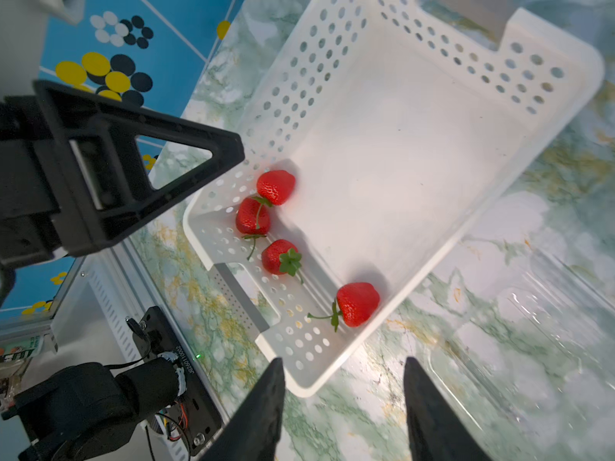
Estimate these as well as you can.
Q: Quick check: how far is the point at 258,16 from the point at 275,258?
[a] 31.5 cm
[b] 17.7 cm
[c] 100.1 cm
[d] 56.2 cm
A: [a] 31.5 cm
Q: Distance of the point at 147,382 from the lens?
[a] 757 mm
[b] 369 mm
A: [b] 369 mm
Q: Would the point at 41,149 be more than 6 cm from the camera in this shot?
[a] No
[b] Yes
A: [b] Yes
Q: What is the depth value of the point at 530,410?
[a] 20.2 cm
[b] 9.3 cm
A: [a] 20.2 cm
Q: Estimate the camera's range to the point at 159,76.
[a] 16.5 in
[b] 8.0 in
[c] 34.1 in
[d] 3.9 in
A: [a] 16.5 in
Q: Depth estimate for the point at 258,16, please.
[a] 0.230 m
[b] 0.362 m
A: [b] 0.362 m
